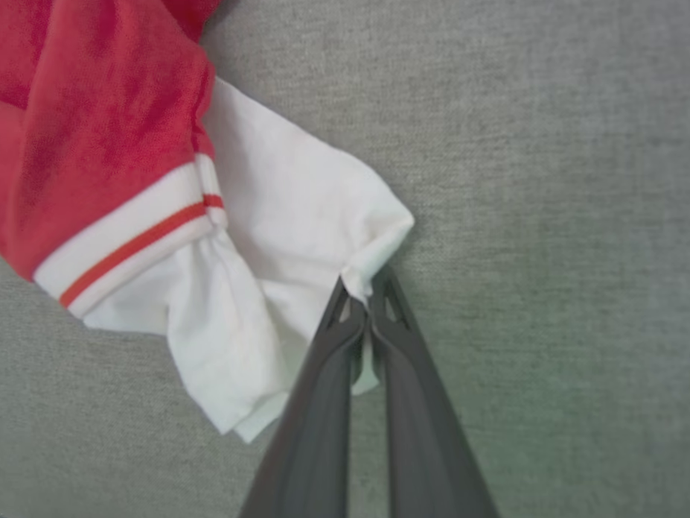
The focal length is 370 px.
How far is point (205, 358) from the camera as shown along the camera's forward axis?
0.104 metres

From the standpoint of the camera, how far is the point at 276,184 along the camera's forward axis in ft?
0.373

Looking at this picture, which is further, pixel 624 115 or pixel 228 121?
pixel 228 121

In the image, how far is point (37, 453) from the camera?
155 millimetres

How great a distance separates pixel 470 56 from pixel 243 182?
78 mm

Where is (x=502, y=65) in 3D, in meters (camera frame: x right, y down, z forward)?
(0.045, -0.055, 0.099)

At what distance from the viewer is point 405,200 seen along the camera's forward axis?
10.6cm

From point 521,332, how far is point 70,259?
0.126 meters

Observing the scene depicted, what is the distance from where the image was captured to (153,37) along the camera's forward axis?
0.100m

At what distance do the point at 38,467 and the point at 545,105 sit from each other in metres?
0.238

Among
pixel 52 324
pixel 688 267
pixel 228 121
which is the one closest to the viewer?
pixel 688 267

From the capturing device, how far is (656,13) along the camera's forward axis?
0.290 ft

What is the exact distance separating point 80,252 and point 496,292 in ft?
0.379

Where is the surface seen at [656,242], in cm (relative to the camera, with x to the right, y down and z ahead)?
(8.1, -0.4, 8.8)

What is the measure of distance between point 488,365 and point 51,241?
12.6 cm

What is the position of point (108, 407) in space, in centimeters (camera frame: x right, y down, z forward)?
(-9.0, 5.7, 14.0)

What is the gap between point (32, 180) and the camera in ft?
0.325

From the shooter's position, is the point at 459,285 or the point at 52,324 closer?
the point at 459,285

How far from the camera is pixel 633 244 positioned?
90 mm

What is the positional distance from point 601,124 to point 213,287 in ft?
0.379

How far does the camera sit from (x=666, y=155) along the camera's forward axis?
0.288 feet

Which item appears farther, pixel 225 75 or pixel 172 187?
pixel 225 75

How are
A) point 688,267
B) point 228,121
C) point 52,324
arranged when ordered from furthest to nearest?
point 52,324
point 228,121
point 688,267
